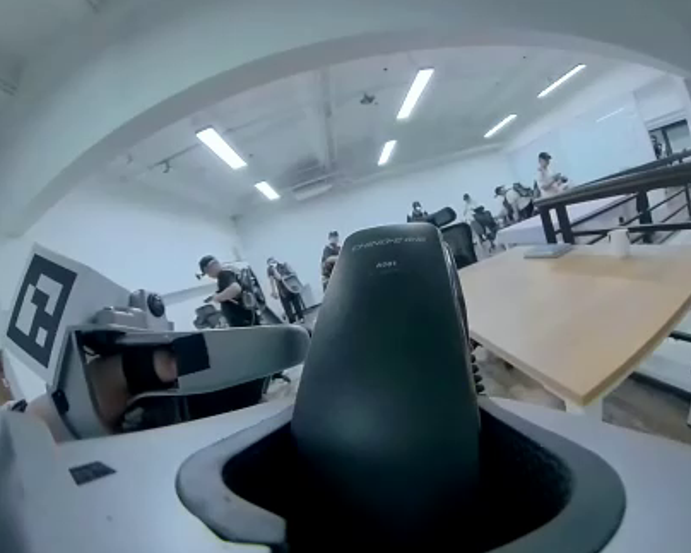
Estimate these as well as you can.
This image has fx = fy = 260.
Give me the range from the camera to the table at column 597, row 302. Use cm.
45.9 cm
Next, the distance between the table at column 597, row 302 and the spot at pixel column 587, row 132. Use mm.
5609 mm
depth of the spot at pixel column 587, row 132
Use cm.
319.5 cm
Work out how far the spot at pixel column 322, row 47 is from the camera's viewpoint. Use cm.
110.3 cm
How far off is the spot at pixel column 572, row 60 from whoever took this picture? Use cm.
267.6 cm
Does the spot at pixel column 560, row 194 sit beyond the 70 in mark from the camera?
No
